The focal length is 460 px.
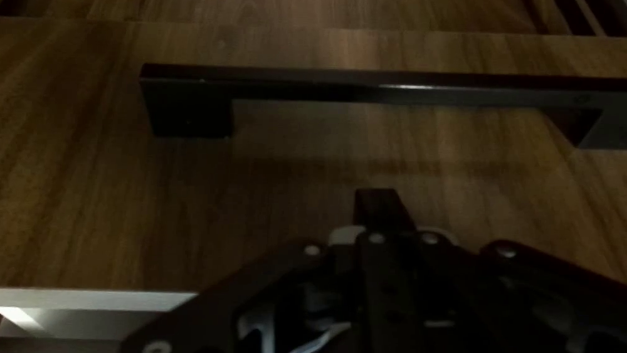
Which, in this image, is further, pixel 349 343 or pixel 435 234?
pixel 435 234

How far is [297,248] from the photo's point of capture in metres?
0.12

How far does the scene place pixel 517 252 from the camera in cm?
12.2

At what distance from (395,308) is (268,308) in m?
0.03

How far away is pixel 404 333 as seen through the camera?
8.4cm

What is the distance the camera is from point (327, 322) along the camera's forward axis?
125 mm

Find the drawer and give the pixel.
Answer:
(288, 195)

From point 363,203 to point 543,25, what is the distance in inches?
15.60

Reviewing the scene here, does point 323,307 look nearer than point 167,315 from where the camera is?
No

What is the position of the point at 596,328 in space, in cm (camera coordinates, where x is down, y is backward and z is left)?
(3.3, -10.5, -6.2)

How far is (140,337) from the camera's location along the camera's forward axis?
8.8 centimetres

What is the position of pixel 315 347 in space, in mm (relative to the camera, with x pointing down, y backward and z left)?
(45, -122, 0)

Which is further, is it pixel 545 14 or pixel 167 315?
pixel 545 14

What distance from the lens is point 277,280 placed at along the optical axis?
0.11 meters

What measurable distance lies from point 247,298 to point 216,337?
1.2 centimetres

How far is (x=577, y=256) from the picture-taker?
178mm

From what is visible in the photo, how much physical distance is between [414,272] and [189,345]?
61mm

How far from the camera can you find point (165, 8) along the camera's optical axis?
0.43 m
